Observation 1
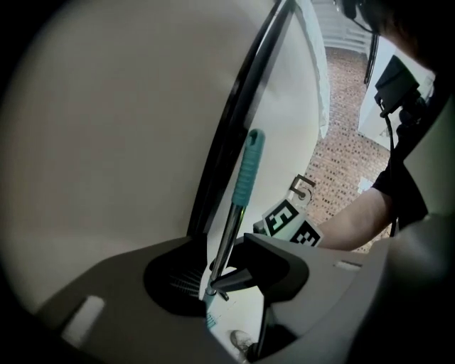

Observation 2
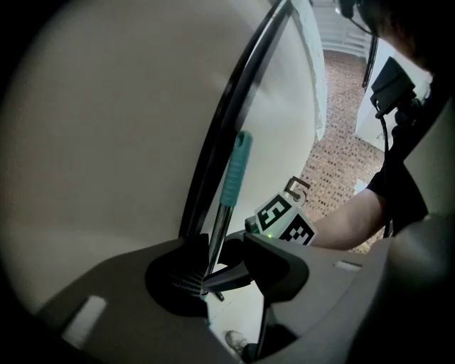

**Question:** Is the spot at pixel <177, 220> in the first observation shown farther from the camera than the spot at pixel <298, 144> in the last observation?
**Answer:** no

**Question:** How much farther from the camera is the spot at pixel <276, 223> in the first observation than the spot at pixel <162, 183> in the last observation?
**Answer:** 0.042 m

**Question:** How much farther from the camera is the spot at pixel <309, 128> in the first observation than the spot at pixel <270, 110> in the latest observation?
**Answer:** 0.205 m

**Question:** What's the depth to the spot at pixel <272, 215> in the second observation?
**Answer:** ~0.141 m

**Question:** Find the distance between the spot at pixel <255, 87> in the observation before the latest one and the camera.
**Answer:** ~0.108 m

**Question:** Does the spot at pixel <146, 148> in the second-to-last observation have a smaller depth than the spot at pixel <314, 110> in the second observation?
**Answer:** yes

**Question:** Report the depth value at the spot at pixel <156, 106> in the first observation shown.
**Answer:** ~0.063 m

